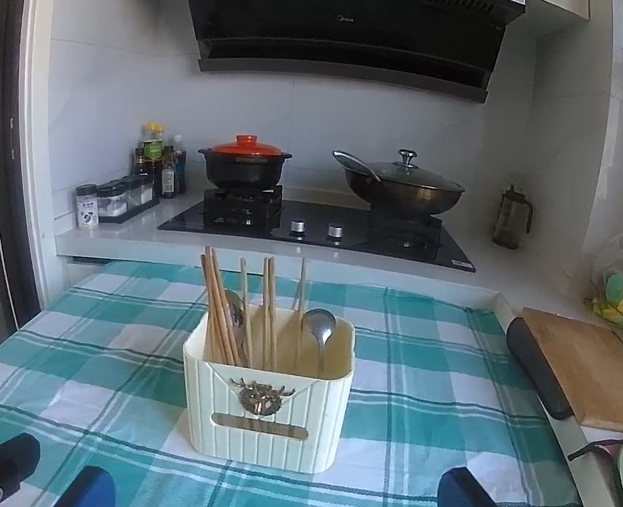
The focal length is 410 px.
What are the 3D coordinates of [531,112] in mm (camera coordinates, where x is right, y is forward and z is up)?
(729, 1187, 510)

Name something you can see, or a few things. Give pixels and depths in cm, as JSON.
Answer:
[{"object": "spoon", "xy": [319, 332], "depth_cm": 44.0}, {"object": "cream utensil holder", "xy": [269, 405], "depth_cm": 35.5}, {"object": "stove", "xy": [315, 228], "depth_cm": 104.2}]

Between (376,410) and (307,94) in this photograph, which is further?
(307,94)

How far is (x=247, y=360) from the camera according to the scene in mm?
440

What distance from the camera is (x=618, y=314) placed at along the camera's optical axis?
27.55 inches

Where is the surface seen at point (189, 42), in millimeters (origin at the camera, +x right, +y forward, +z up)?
(-390, 1253, 756)

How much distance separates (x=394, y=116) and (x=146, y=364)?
108.4cm

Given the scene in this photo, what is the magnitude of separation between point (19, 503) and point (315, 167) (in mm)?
1241

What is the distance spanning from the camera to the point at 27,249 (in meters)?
0.816

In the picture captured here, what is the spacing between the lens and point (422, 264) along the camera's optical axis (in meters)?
0.892

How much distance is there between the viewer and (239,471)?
0.374 m

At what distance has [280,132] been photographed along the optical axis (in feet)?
4.369

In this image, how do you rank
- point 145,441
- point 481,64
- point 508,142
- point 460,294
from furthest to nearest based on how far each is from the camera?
1. point 508,142
2. point 481,64
3. point 460,294
4. point 145,441

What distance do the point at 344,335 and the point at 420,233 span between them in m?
0.655

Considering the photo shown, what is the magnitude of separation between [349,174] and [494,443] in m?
0.756

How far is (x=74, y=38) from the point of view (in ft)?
2.677

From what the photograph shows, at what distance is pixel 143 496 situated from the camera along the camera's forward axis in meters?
0.321

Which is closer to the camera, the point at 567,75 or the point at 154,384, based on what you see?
the point at 154,384
